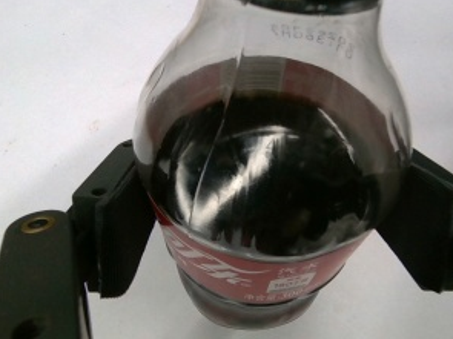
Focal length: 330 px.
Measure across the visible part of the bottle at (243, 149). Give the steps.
True size ≈ 6.8 cm
Edges: (135, 149), (410, 149)
Apparent size = 410 - 135 = 275 px
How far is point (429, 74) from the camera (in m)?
0.303
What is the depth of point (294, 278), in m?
0.079
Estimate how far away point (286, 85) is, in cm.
6.4
